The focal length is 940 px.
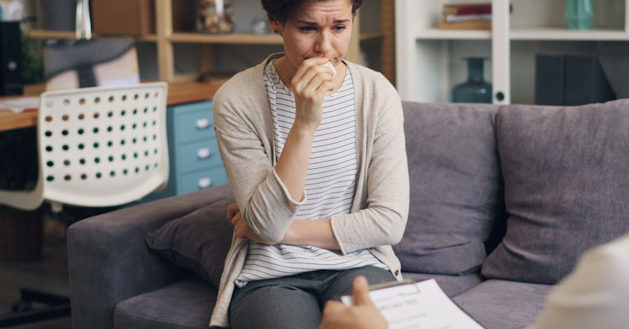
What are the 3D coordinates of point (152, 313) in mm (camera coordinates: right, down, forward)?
(-360, 331, 2094)

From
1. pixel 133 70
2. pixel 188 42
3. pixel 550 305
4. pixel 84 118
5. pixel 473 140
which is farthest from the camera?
pixel 188 42

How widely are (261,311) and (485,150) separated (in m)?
0.76

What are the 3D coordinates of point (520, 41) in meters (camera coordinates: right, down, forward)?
(0.77, -0.46, 3.48)

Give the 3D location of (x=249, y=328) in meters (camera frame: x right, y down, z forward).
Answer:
(-0.13, 0.32, 1.83)

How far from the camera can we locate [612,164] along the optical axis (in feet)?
6.75

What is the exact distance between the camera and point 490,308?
1.95m

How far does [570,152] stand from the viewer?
2119 millimetres

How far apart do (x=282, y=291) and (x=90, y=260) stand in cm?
56

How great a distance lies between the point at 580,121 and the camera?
2.15 m

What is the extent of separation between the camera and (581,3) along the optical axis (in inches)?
131

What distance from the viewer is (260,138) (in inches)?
76.6

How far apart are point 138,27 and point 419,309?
3089 millimetres

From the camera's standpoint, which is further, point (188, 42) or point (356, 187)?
point (188, 42)

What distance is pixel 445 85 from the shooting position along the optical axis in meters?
3.79

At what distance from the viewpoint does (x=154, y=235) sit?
2.25 m

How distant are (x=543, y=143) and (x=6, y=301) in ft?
7.31

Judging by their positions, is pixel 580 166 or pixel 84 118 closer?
pixel 580 166

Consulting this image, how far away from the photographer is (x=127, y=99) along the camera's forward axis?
316cm

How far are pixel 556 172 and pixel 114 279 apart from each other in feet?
3.43

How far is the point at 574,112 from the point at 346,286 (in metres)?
0.72

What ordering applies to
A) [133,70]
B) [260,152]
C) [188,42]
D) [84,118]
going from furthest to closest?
[188,42] > [133,70] > [84,118] > [260,152]

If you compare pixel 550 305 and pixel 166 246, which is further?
pixel 166 246
